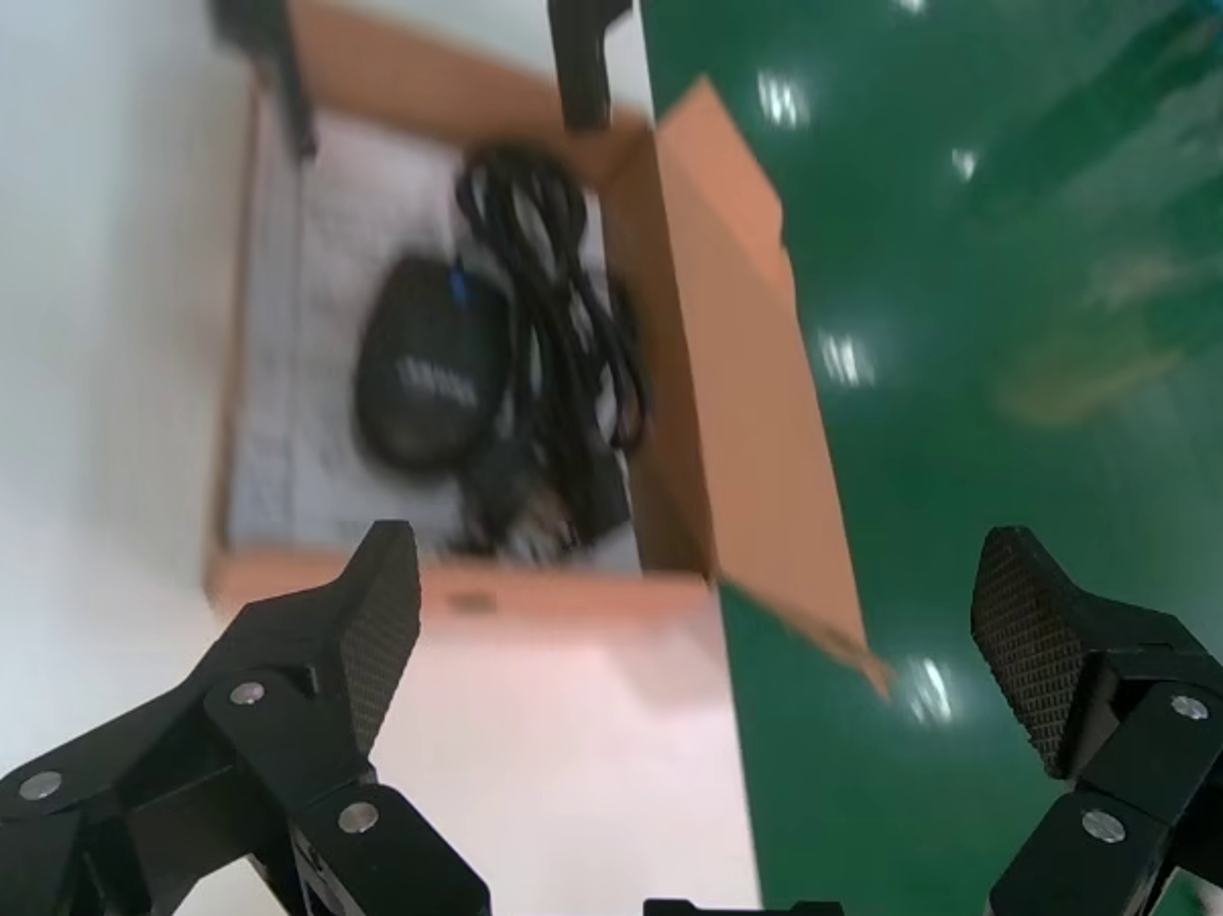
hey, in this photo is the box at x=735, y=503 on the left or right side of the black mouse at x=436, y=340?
right

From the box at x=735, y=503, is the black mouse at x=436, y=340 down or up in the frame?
up

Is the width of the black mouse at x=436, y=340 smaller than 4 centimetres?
no

